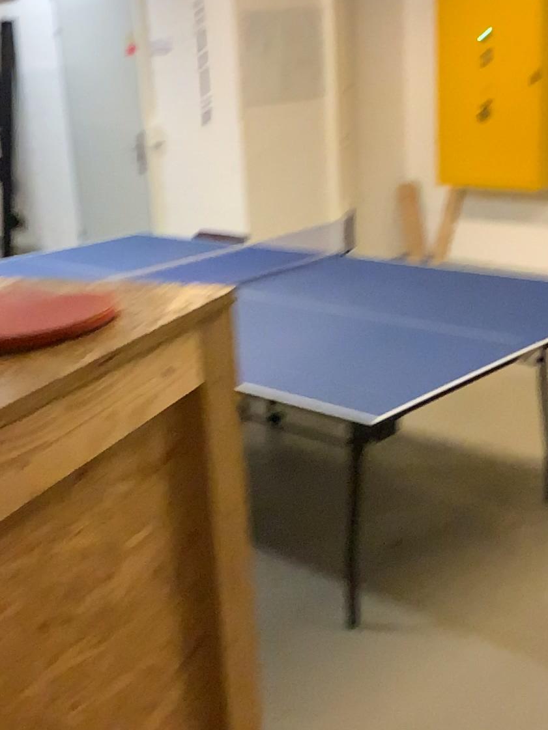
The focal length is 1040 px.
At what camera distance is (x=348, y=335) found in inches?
120

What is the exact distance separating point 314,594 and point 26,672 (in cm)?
246

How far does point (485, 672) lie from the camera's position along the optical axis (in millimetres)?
2715

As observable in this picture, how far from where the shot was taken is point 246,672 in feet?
3.39

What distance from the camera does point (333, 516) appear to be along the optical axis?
365cm

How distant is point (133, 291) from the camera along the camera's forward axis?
33.4 inches

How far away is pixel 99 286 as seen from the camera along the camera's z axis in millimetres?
869

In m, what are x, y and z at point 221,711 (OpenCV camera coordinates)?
(-0.05, 0.33, 1.00)

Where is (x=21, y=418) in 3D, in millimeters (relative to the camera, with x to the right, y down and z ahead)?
(-164, 35, 673)

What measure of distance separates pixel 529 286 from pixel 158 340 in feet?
9.60

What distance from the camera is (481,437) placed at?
13.8 ft

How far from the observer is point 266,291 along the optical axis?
347 centimetres

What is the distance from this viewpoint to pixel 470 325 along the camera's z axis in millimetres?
3129

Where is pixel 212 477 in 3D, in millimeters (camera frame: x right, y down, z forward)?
(-55, 99, 917)
